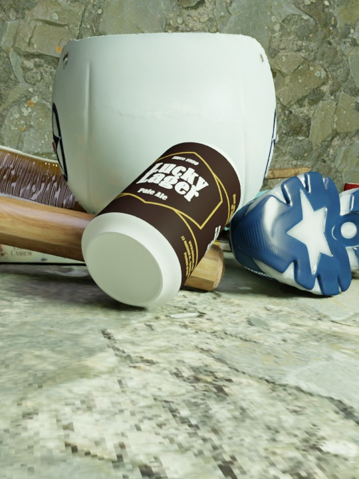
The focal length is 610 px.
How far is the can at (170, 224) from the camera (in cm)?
42.6
